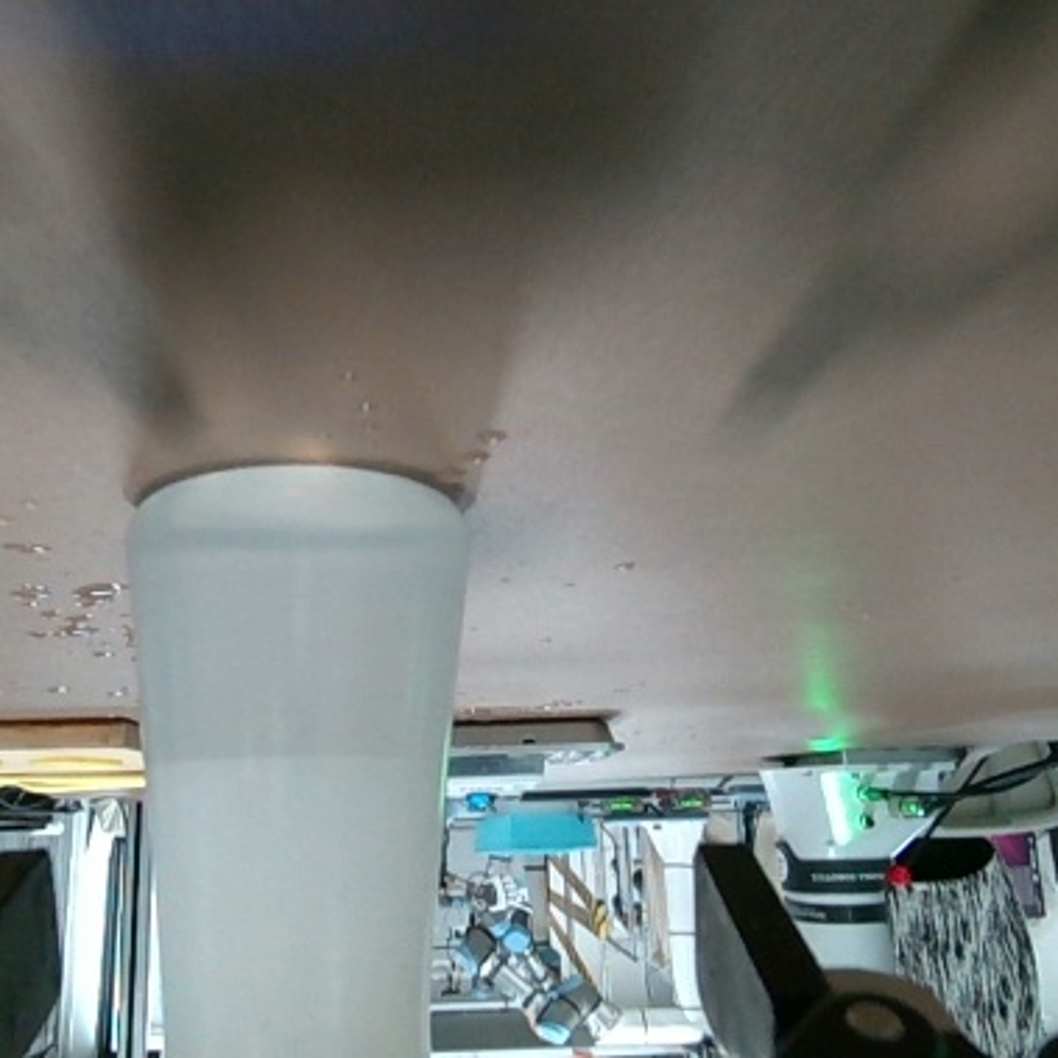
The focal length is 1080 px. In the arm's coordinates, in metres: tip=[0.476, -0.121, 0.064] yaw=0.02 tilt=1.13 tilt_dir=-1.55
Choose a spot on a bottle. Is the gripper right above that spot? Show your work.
Bottle: at (302, 741)
Going straight down, the gripper lands at: (381, 432)
Offset right in the picture ≈ -0.014 m
Offset up in the picture ≈ -0.022 m
Picture right, in the arm's axes = (cos(yaw), sin(yaw)) = (cos(0.02), sin(0.02)) = (1.000, 0.020)
Picture up, in the arm's axes = (-sin(yaw), cos(yaw)) = (-0.020, 1.000)
Move = offset right · picture right + offset up · picture up = -0.014 · (1.000, 0.020) + (-0.022) · (-0.020, 1.000) = (-0.014, -0.022) m
New position = tip + move = (0.476, -0.121) + (-0.014, -0.022) = (0.462, -0.143) m
Length of the move = √((-0.014)² + (-0.022)²) = 0.026 m
Lined up (within 0.02 m)? 0.026 ≥ 0.02, so no
